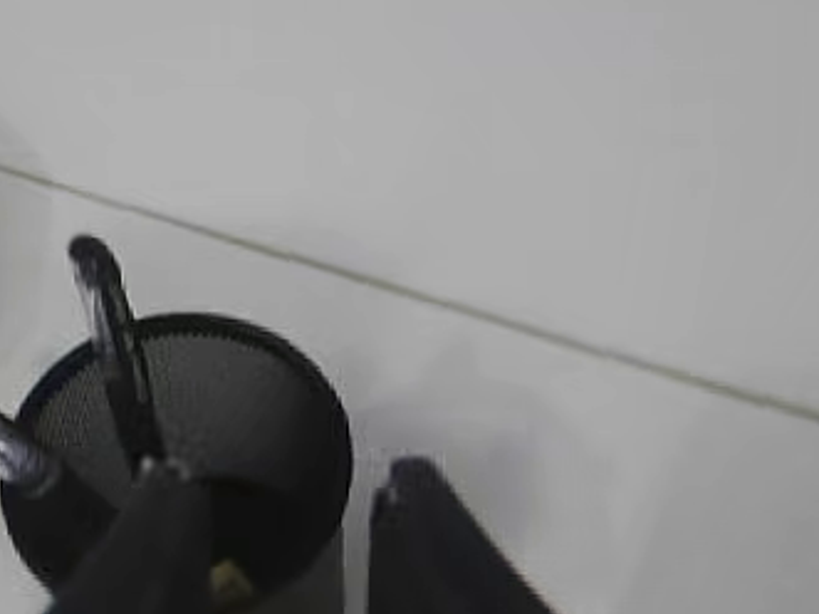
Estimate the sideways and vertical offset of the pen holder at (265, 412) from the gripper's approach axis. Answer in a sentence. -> Move the gripper 0.001 metres to the left and 0.107 metres down.
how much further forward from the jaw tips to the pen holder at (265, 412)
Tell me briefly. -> 0.184 metres more.
